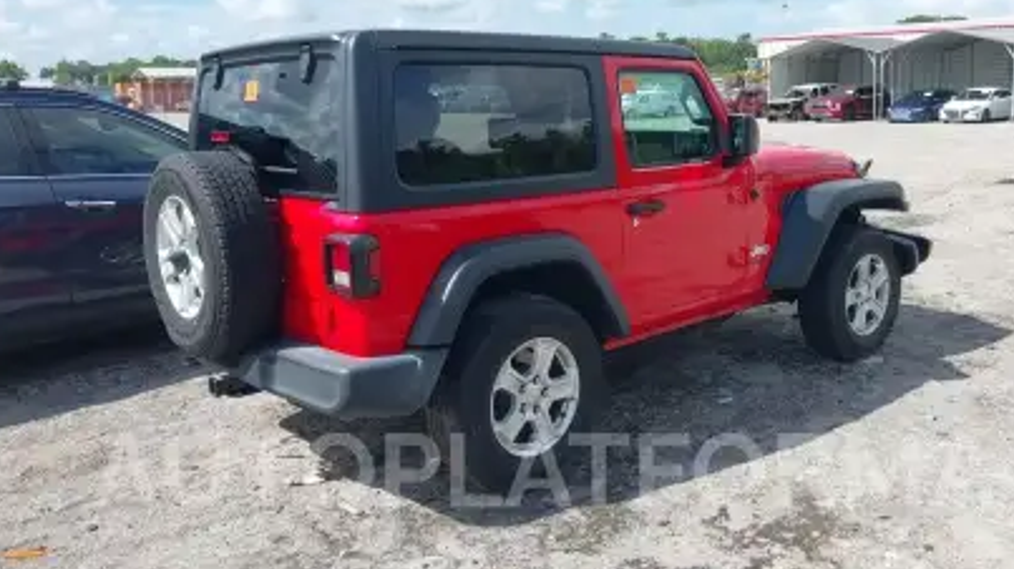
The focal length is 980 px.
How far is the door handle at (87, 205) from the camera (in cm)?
554.5
